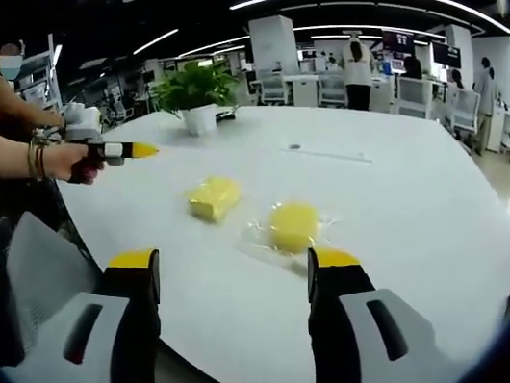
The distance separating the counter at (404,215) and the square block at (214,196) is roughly 38.0 centimetres.
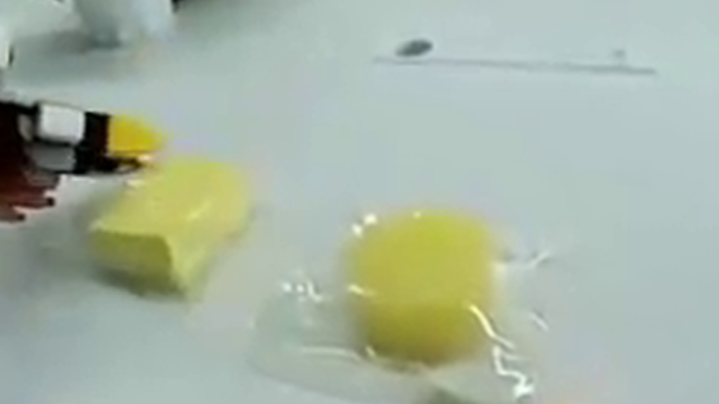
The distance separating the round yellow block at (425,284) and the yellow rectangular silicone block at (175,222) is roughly 16.1 centimetres.
